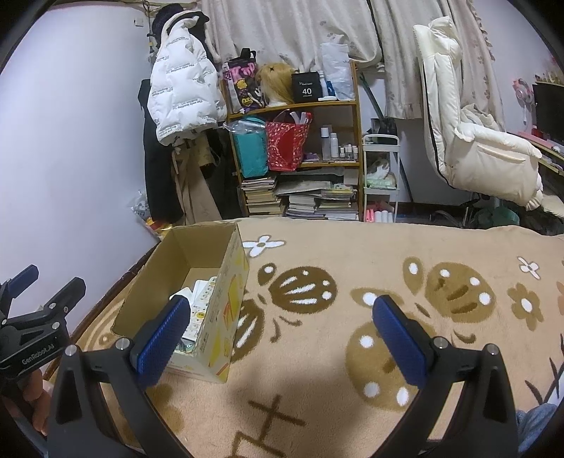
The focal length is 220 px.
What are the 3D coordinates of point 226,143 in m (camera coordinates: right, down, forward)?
(-0.350, -0.564, 1.253)

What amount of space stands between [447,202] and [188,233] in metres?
1.60

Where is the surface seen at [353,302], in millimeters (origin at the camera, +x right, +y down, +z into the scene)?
(119, 114, 337)

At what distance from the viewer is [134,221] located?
44.02 inches

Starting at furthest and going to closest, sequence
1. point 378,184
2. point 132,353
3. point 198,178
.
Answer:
point 198,178
point 378,184
point 132,353

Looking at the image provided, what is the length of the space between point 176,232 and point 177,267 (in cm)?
7.2

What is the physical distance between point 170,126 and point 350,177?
95.5 cm

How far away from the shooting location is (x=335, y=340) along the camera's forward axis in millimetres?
282

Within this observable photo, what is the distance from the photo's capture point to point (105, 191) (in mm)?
908

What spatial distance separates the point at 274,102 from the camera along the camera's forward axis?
1012mm

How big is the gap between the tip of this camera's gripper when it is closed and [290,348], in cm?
20.0

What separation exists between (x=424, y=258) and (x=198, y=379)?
46.9 centimetres

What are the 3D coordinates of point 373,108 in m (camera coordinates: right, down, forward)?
(0.558, -0.761, 1.075)

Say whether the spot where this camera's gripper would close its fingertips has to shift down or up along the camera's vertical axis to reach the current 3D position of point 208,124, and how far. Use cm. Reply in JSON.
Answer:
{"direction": "up", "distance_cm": 52.4}

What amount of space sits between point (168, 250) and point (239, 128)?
2.833ft

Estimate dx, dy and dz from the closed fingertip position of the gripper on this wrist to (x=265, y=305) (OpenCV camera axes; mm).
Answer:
(-28, 86, 227)

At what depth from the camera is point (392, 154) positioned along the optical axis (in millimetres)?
1196

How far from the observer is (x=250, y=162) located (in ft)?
3.63

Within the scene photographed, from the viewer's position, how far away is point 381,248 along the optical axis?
442mm

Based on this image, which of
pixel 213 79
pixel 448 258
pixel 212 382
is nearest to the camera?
pixel 212 382

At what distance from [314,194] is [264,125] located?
46.9 cm

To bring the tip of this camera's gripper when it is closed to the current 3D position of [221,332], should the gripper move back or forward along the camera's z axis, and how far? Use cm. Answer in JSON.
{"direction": "forward", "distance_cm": 13.1}

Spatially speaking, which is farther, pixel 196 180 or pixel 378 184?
pixel 196 180

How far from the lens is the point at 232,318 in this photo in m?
0.31

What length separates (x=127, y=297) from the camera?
0.25 metres

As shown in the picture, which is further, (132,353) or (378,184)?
(378,184)

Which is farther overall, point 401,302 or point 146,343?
point 401,302
